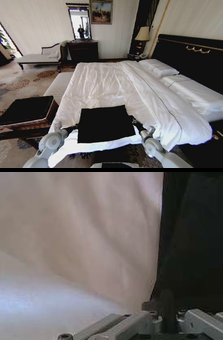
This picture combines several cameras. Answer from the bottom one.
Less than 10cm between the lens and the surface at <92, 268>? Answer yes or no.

No

